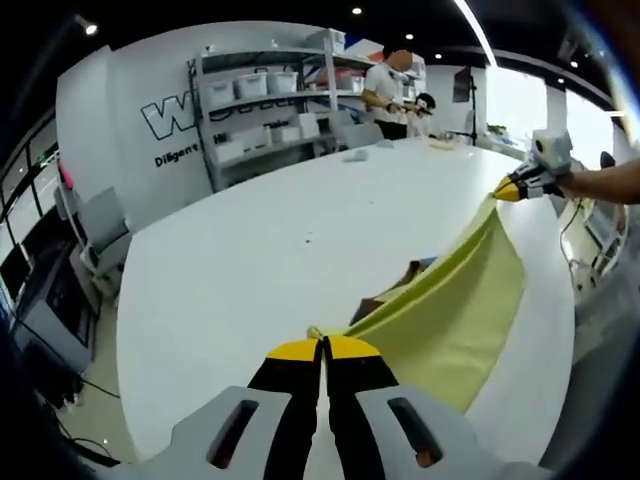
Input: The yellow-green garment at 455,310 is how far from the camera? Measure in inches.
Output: about 8.4in
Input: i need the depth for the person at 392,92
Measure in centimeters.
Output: about 143.5cm
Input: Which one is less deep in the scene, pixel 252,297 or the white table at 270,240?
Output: pixel 252,297
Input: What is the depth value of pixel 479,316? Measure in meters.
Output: about 0.212m
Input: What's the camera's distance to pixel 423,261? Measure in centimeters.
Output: about 34.8cm
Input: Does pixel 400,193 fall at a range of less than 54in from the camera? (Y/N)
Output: Y
